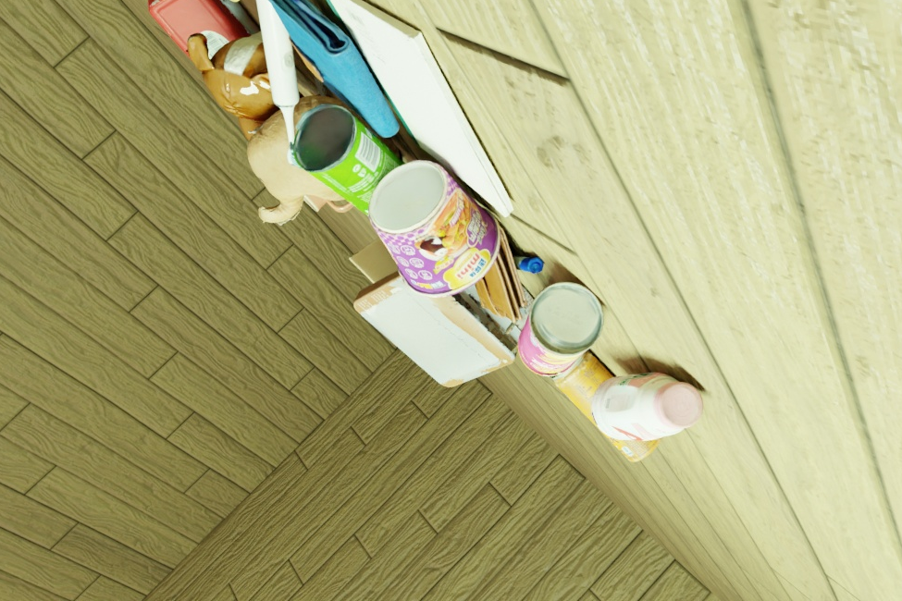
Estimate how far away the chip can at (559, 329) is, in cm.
87.5
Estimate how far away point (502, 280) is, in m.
0.904
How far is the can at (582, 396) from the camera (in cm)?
102.1
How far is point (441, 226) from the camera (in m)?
0.761
